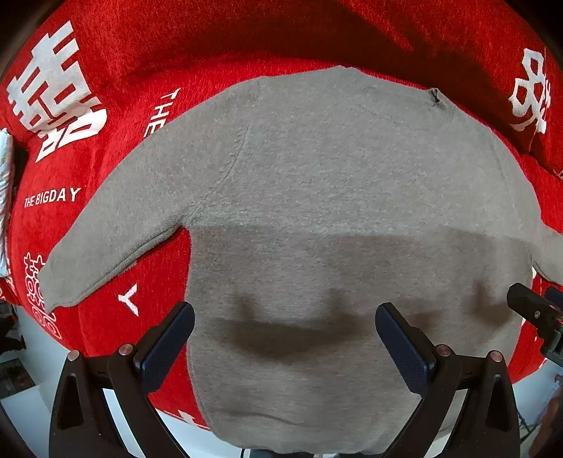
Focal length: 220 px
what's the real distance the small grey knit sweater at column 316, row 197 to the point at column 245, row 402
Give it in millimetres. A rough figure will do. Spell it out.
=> One hundred ninety-five millimetres.
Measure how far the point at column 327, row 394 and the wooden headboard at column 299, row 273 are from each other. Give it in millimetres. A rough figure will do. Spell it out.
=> Not visible.
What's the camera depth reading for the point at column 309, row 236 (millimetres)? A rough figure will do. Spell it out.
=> One hundred seventy-three millimetres.
